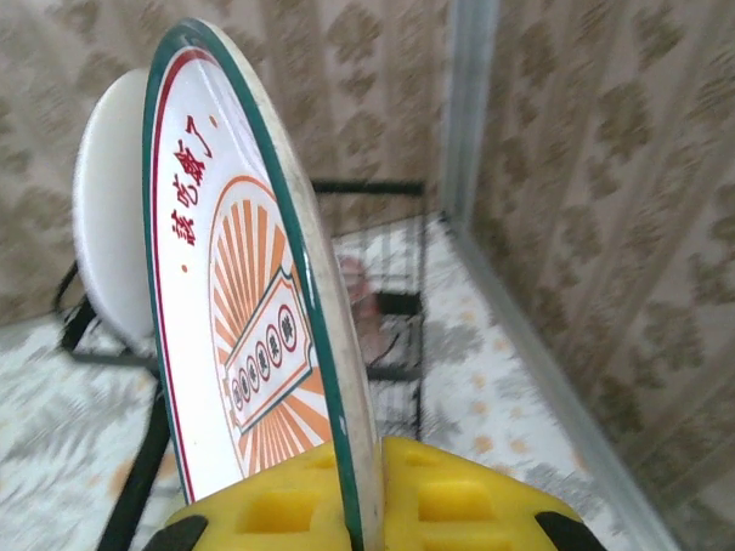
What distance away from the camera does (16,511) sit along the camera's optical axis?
50.5 centimetres

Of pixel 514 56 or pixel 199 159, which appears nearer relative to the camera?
pixel 199 159

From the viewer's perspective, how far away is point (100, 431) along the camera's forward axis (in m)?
0.562

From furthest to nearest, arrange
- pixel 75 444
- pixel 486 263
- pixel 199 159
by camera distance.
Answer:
1. pixel 486 263
2. pixel 75 444
3. pixel 199 159

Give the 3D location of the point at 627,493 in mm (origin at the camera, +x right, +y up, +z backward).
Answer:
(272, -228, -491)

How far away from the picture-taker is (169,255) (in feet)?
0.679

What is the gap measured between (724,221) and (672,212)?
4.6cm

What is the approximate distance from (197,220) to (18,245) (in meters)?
0.593

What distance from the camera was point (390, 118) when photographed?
26.04 inches

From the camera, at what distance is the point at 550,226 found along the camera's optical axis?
22.29 inches

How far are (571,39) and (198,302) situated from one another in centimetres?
42.8

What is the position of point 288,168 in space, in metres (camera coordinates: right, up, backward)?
(-0.011, 0.015, -0.066)

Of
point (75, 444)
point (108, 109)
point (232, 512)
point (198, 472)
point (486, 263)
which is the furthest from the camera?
point (486, 263)

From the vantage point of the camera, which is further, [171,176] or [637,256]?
[637,256]

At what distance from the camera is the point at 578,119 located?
466 millimetres

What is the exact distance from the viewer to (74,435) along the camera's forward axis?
1.840 ft

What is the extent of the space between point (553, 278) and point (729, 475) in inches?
10.40

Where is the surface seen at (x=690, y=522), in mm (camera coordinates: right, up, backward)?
(318, -244, -463)

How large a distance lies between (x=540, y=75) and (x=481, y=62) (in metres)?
0.116

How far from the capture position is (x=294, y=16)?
53.0 centimetres

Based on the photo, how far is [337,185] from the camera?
47.1 centimetres

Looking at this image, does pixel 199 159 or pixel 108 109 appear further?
pixel 108 109

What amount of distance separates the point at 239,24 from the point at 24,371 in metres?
0.527
